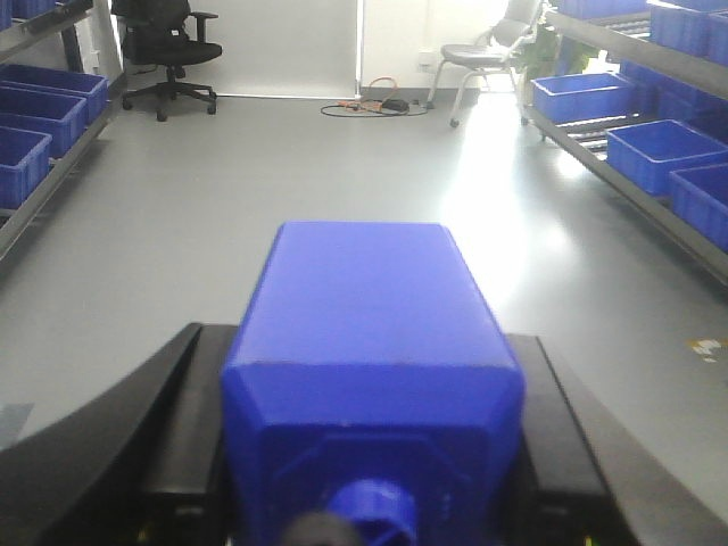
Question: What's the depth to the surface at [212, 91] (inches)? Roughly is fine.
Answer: about 145 in

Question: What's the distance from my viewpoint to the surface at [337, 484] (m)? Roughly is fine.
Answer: about 0.07 m

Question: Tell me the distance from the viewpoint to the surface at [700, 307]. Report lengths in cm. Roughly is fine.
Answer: about 189 cm

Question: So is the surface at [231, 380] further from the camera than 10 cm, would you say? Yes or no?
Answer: no

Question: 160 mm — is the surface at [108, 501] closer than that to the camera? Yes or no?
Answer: yes

